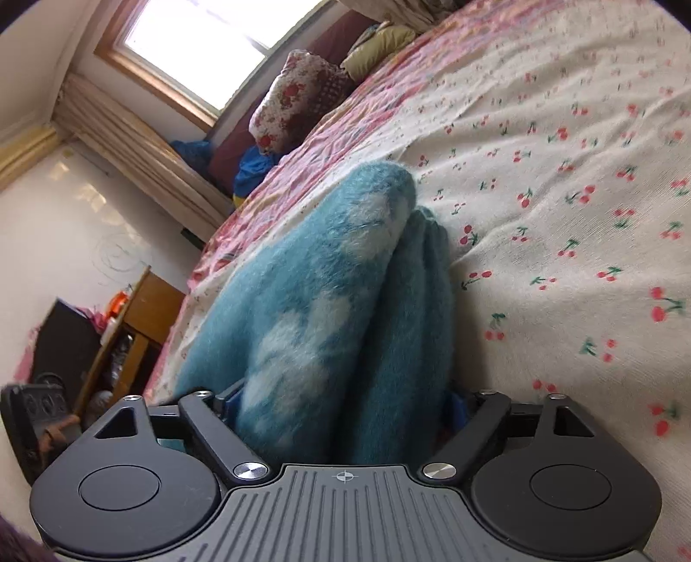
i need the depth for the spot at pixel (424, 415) 100 mm
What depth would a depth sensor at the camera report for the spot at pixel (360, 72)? 1271 mm
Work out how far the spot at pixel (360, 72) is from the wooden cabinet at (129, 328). 1663 mm
